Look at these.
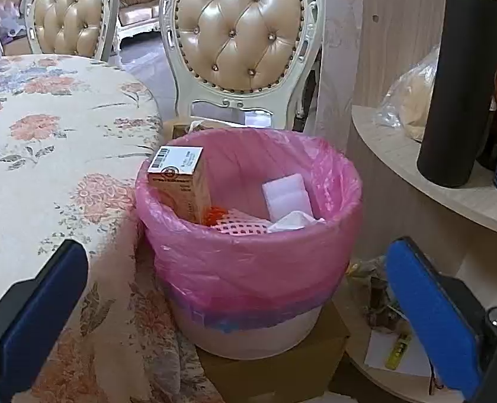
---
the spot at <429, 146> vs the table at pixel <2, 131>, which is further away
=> the table at pixel <2, 131>
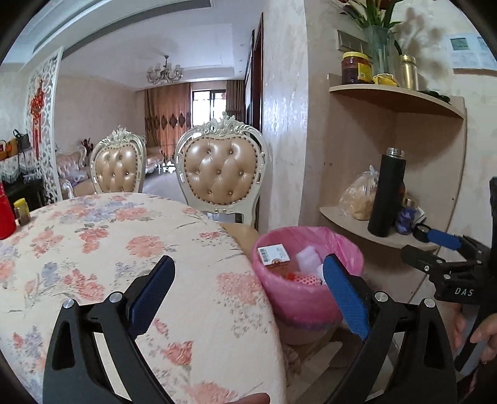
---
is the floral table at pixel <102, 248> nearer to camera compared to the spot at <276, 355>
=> no
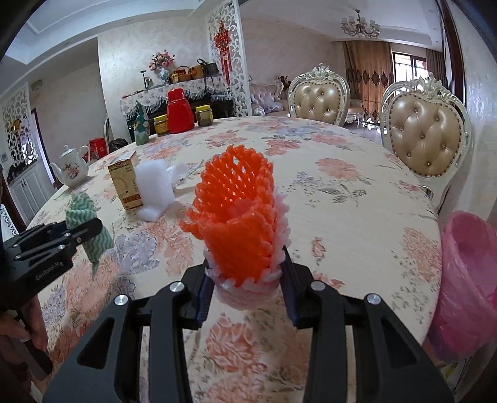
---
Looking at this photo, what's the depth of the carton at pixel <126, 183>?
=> 12.0 inches
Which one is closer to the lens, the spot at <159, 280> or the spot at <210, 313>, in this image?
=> the spot at <210, 313>
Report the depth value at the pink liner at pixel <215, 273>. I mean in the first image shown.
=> 12.0 inches
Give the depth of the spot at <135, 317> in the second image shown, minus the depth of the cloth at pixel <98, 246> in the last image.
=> -3.9 inches
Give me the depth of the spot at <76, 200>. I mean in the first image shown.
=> 14.3 inches
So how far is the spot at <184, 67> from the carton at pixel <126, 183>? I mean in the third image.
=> 117.2 inches
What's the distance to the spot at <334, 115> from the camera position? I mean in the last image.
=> 43.1 inches
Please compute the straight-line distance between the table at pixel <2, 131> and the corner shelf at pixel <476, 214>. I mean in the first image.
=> 26.3 inches
